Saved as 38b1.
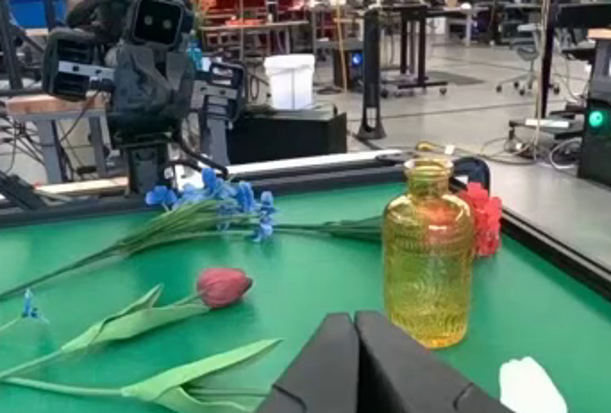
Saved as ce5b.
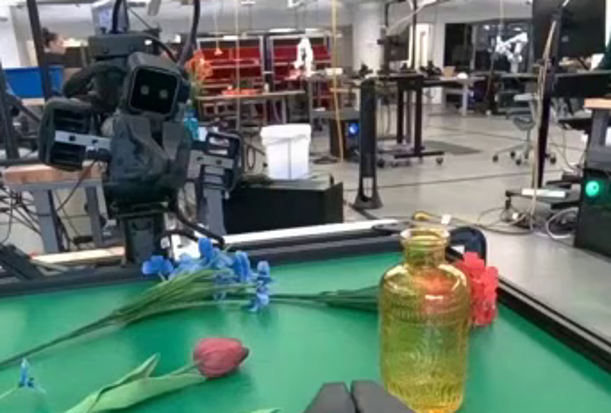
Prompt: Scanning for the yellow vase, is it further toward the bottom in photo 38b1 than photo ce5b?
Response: no

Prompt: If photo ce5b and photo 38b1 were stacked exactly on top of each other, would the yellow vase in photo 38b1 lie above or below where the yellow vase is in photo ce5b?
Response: above

